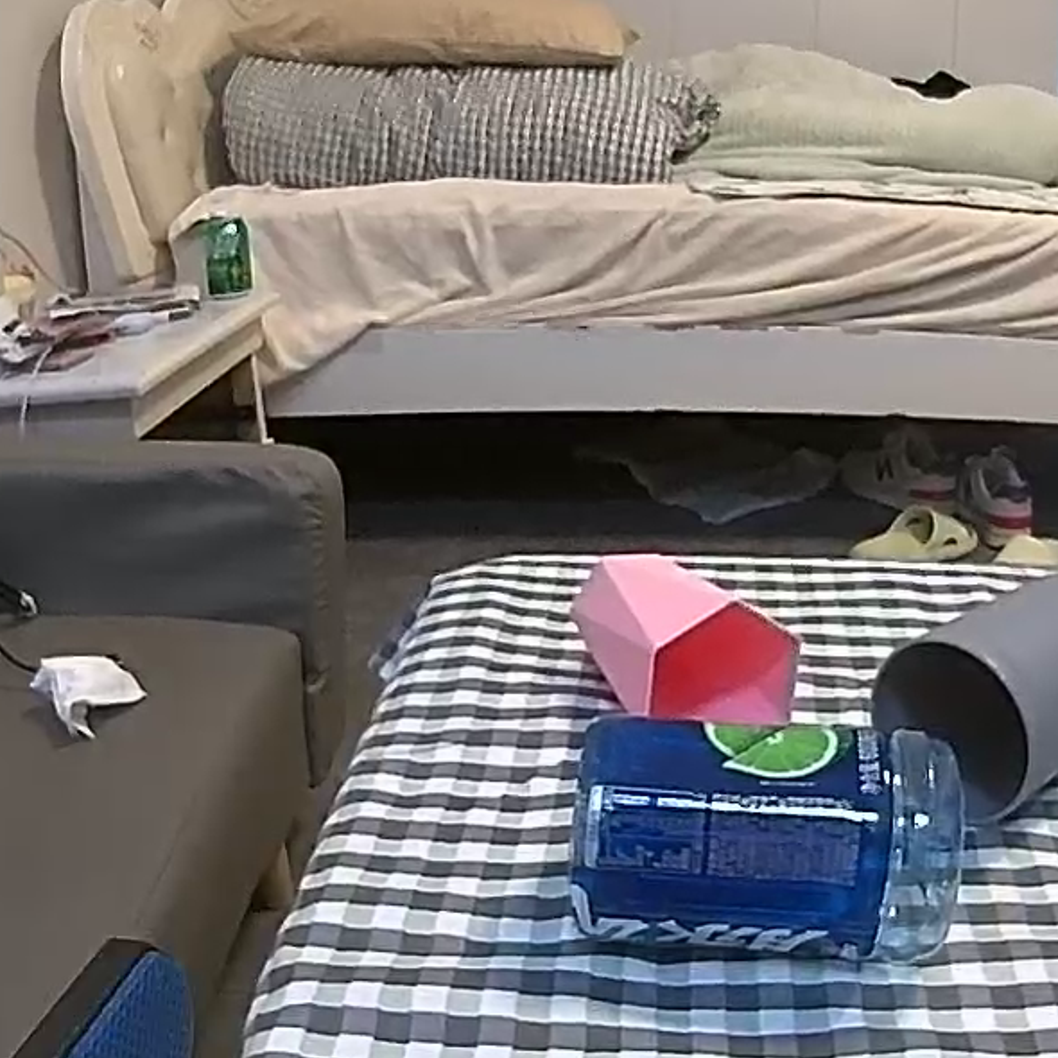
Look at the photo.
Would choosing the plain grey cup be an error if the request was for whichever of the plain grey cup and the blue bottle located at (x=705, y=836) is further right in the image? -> no
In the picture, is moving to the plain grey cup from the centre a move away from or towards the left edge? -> away from
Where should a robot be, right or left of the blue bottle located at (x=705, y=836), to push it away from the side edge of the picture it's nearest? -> right
